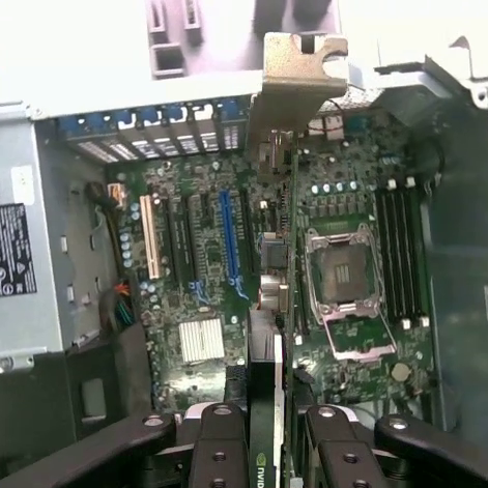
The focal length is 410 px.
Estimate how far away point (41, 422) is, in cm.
28.8
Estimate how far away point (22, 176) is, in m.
0.28
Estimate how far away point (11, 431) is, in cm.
28.7
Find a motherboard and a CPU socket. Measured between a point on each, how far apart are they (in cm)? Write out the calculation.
Motherboard: at (199, 220), depth ≈ 43.3 cm
CPU socket: at (344, 277), depth ≈ 43.6 cm
Difference across the image ≈ 16.6 cm
Depth difference = 43.6 − 43.3 = 0.3 cm
Total distance = √(difference across the image² + depth difference²) = √(16.6² + 0.3²) = 16.6 cm
